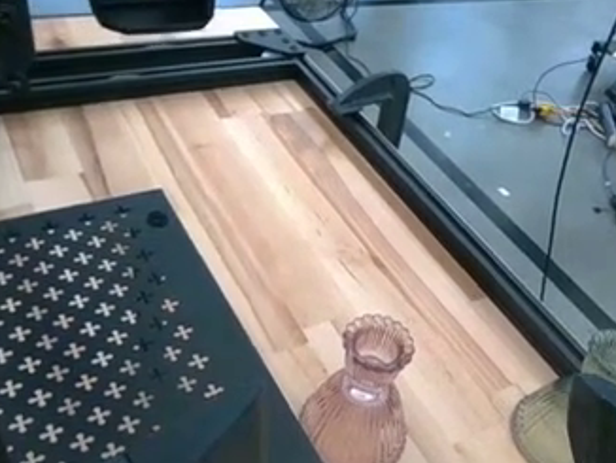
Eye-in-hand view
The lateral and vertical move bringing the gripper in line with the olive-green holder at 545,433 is 10.3 cm to the right and 16.3 cm down.
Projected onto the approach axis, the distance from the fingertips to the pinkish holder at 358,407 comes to 21.1 cm.
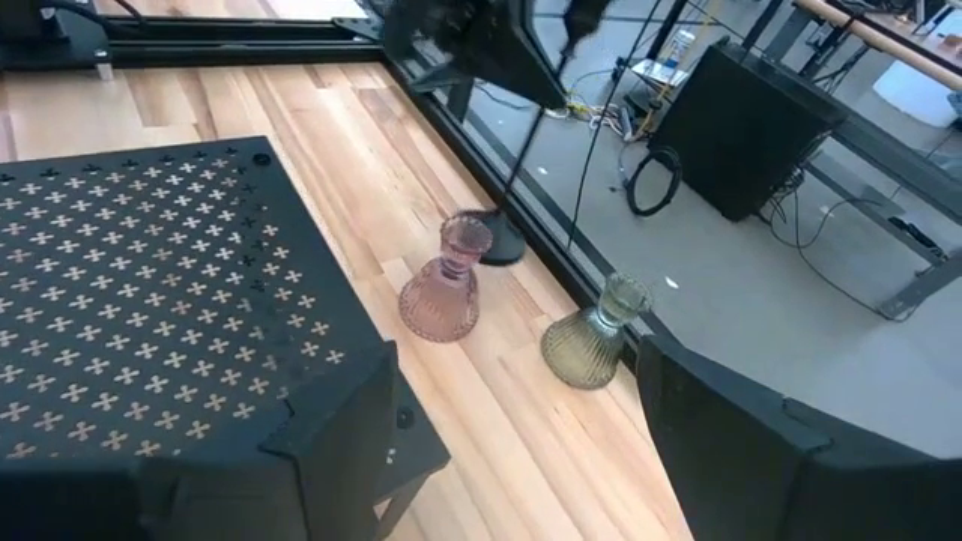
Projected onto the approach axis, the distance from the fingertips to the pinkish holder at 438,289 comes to 26.5 cm.
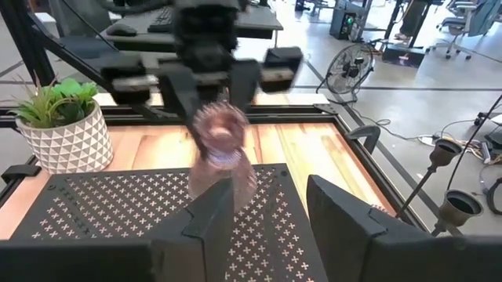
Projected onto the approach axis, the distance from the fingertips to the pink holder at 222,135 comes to 7.9 cm.
